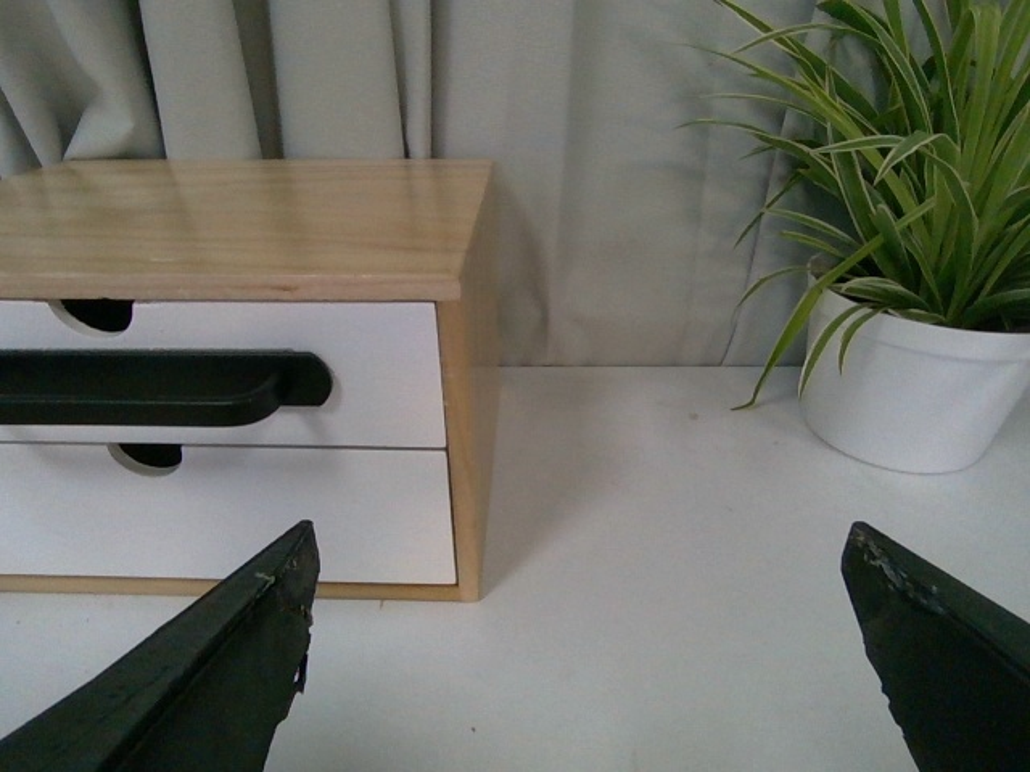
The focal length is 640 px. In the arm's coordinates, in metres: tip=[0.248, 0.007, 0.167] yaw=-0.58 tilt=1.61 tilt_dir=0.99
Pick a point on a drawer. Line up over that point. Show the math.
Drawer: pixel (379, 344)
Where the gripper would land: below the picture
Error right in the picture ≈ -0.072 m
Error up in the picture ≈ 0.193 m
Picture right, in the arm's axes = (cos(yaw), sin(yaw)) = (cos(-0.58), sin(-0.58)) = (0.836, -0.548)
Picture up, in the arm's axes = (-sin(yaw), cos(yaw)) = (0.548, 0.836)
Move = error right * picture right + error up * picture up = -0.072 * (0.836, -0.548) + 0.193 * (0.548, 0.836) = (0.046, 0.201) m
Target = tip + move = (0.248, 0.007) + (0.046, 0.201) = (0.294, 0.208) m
Length of the move = sqrt(0.046^2 + 0.201^2) = 0.206 m
Lined up already (within 0.02 m)? 0.206 >= 0.02, so no
